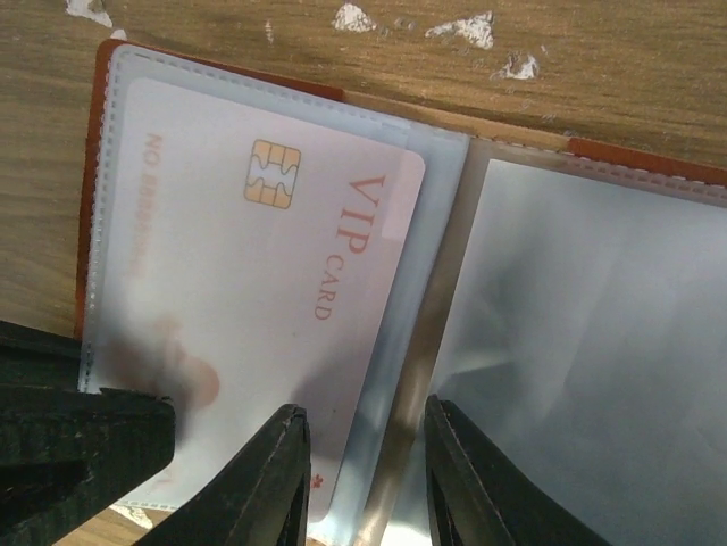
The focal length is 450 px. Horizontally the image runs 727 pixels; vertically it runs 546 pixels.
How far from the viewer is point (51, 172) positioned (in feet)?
0.38

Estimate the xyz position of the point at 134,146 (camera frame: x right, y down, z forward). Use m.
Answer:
(-0.042, -0.023, 0.080)

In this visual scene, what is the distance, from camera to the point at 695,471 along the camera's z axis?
0.280 feet

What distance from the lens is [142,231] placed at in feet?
0.28

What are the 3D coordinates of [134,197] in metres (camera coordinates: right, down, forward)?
(-0.043, -0.014, 0.082)

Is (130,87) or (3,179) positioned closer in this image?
(130,87)

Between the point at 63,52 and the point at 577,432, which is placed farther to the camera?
the point at 63,52

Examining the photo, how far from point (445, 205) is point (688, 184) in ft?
0.14

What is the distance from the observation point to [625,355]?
0.08 meters

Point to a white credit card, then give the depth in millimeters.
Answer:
(250,284), 88 millimeters

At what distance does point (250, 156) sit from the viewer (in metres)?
0.08

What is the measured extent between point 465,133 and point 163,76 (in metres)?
0.06

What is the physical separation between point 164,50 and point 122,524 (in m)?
0.13

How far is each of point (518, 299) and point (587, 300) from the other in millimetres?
13

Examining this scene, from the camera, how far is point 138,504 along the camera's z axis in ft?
0.33

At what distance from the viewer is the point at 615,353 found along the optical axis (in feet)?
0.28

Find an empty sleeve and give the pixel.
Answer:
(591, 341)

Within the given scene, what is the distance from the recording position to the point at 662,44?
3.13 inches
